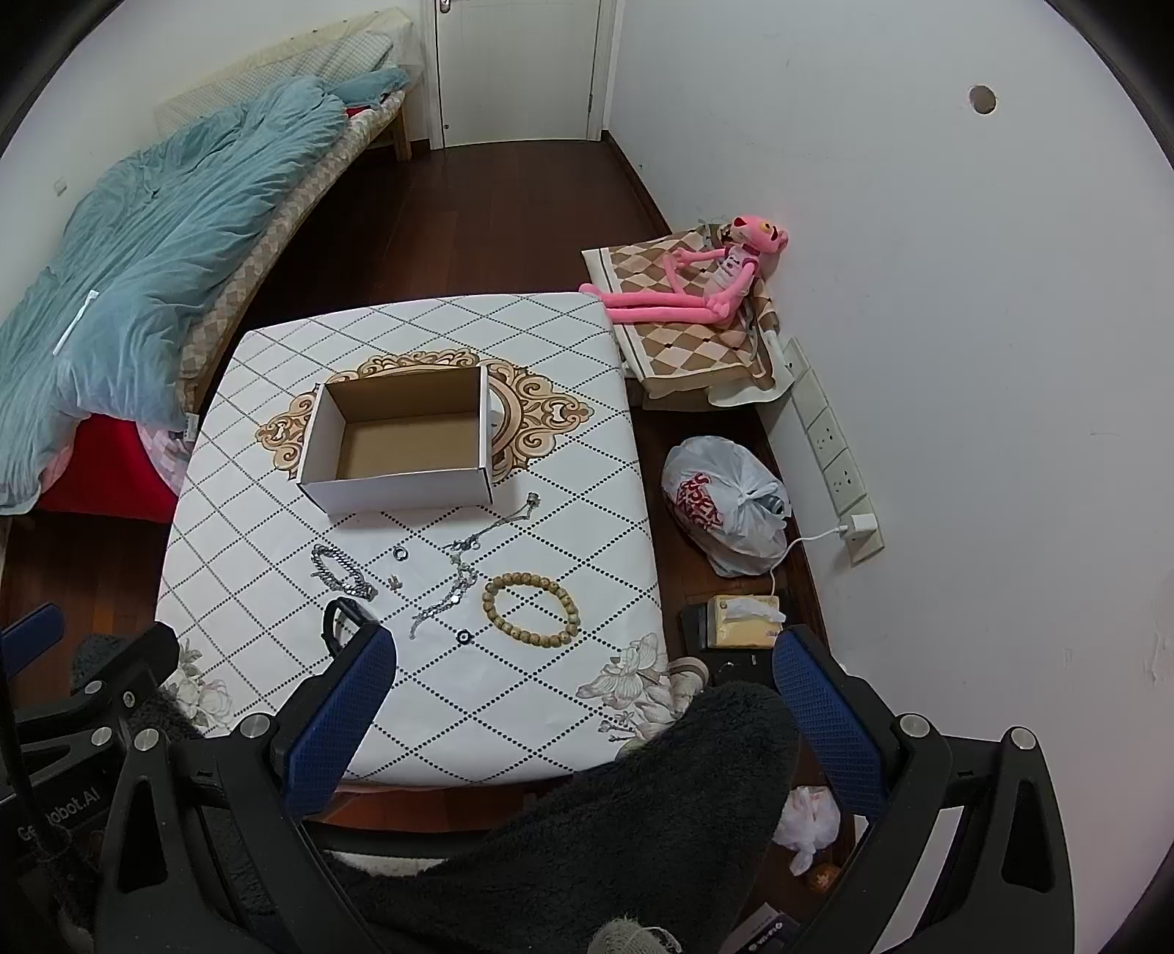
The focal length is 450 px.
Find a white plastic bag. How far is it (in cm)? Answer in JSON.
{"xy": [715, 485], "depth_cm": 76.7}
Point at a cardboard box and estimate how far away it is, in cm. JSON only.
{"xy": [405, 439], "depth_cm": 45.9}
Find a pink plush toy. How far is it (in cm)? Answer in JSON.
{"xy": [752, 236], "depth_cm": 73.8}
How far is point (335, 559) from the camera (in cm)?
39.5
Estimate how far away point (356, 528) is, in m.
0.411
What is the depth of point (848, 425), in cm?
66.2
